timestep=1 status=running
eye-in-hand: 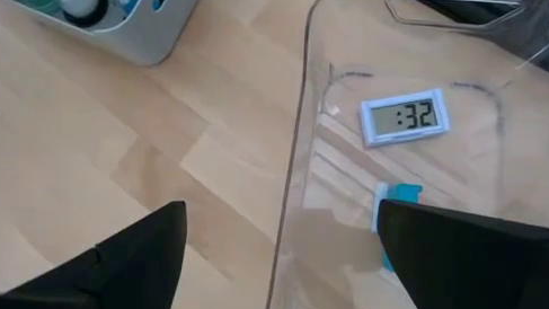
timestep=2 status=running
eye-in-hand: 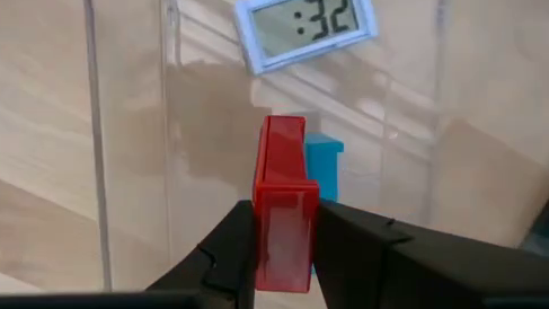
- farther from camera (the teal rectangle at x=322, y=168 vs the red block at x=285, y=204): the teal rectangle
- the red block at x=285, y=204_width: 17mm
